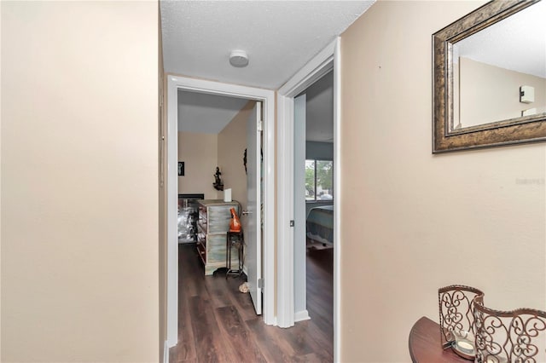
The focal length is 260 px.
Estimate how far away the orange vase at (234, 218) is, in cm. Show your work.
Edges: (233, 207), (233, 232)
Real size ≈ 32.7 cm
Size in pixels = 232 − 207 = 25 px
Distance = focal length × real size ÷ size in pixels = 260 × 32.7 ÷ 25 = 340.1 cm
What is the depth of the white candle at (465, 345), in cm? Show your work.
Edges: (456, 342), (473, 347)
Real size ≈ 5.6 cm
Size in pixels = √((473 − 456)² + (347 − 342)²) = 18 px
Distance = focal length × real size ÷ size in pixels = 260 × 5.6 ÷ 18 = 80.9 cm
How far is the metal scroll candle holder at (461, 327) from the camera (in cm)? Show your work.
Edges: (469, 286), (459, 356)
Real size ≈ 24.2 cm
Size in pixels = √((469 − 459)² + (356 − 286)²) = 71 px
Distance = focal length × real size ÷ size in pixels = 260 × 24.2 ÷ 71 = 88.6 cm
